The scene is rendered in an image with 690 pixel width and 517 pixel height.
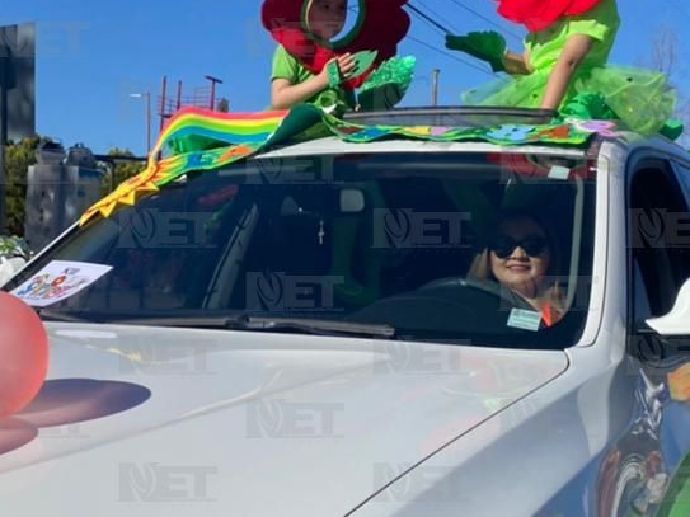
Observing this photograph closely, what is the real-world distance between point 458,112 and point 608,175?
32.1 inches

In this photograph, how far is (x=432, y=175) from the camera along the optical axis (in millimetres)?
3433

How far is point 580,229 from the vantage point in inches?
124

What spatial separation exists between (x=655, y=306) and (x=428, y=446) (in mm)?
1343

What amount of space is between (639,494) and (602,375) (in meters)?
0.24

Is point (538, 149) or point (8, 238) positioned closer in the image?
point (538, 149)

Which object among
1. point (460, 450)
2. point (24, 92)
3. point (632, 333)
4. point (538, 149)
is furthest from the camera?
point (24, 92)

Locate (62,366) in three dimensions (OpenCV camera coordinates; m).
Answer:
(-0.61, 0.23, 2.69)

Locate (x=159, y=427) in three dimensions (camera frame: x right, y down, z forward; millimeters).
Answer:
(-324, 295, 2206)

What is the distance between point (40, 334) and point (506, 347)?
994 mm

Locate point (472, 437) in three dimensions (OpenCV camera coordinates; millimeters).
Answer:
(209, 299, 2180)

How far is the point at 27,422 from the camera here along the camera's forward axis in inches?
91.2

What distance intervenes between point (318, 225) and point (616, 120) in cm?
107

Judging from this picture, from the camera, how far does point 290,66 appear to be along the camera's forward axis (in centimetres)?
484

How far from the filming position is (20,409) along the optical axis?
2364mm

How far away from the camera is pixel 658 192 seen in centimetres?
364

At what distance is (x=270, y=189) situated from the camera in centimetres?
362

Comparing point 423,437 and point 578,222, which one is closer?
point 423,437

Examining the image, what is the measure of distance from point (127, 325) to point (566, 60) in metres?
1.94

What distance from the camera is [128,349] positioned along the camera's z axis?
284 centimetres

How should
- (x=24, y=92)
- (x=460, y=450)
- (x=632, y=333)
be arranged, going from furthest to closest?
1. (x=24, y=92)
2. (x=632, y=333)
3. (x=460, y=450)

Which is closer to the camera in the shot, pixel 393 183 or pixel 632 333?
pixel 632 333

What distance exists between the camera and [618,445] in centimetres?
253
